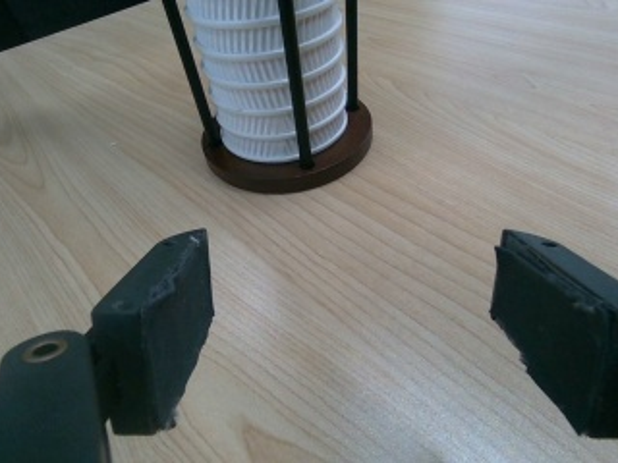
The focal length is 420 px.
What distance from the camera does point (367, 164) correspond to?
0.800ft

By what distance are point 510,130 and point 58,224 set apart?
0.891 feet

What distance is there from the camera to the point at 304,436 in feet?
0.471

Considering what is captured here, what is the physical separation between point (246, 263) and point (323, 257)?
3.7 centimetres

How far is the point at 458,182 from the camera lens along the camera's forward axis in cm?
22.6

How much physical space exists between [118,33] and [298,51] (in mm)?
369

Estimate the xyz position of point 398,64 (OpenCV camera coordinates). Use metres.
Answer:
(0.071, -0.133, 0.331)

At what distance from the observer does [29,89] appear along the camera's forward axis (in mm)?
375

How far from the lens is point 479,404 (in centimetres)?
14.4

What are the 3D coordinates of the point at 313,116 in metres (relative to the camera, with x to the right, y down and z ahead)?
(0.003, -0.059, 0.216)

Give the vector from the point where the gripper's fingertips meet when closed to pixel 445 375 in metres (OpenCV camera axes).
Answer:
(0.039, 0.044, 0.041)

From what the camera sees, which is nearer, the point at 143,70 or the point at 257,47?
the point at 257,47

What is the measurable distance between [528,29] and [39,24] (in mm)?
1187

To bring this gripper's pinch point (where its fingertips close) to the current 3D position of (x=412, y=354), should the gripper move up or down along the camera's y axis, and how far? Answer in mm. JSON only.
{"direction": "down", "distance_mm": 39}

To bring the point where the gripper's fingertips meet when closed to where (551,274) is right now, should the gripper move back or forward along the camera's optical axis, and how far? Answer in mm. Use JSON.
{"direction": "back", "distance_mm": 32}

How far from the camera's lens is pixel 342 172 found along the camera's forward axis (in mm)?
233

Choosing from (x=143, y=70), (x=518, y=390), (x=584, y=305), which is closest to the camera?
(x=584, y=305)

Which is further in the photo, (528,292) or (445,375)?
(445,375)

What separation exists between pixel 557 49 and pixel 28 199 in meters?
0.392

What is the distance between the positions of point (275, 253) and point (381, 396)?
84 millimetres

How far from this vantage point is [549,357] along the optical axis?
8.0cm

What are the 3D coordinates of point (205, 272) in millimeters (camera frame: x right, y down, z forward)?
(-24, 9, 96)

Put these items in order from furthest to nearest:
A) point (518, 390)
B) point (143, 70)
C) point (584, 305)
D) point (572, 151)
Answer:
point (143, 70), point (572, 151), point (518, 390), point (584, 305)

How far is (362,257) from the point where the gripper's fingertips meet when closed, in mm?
86

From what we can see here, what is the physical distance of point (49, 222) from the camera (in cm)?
24.0

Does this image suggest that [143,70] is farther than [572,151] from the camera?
Yes

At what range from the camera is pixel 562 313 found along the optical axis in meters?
0.075
